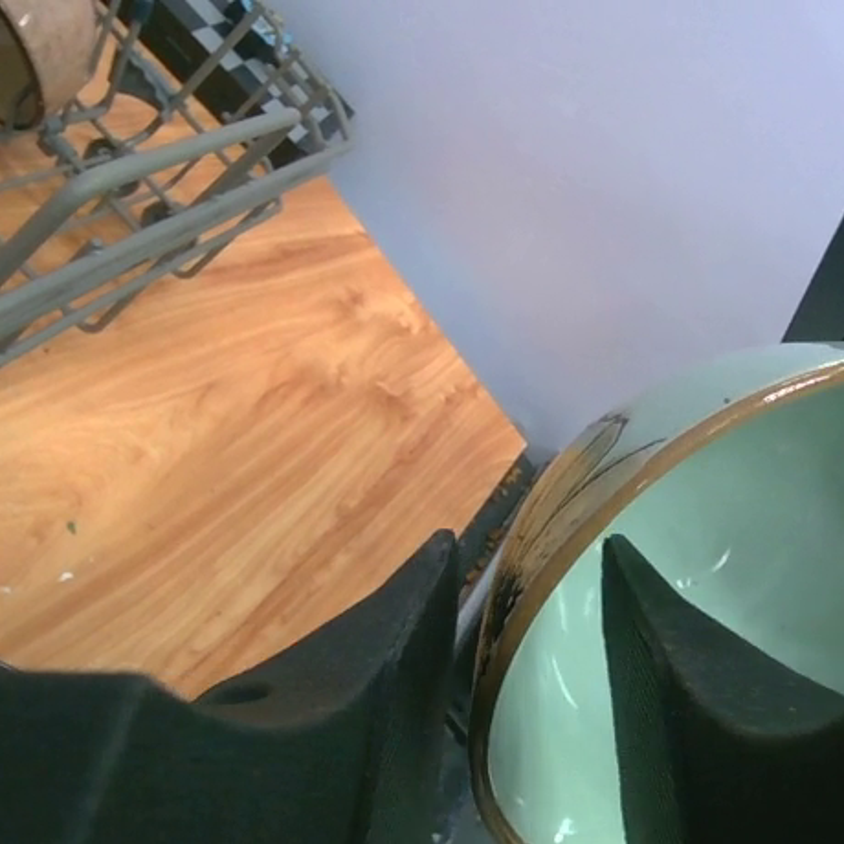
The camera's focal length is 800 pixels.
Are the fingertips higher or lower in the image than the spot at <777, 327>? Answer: lower
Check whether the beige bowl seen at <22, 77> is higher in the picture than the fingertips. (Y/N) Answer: Y
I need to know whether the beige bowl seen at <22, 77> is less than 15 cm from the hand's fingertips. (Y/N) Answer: N
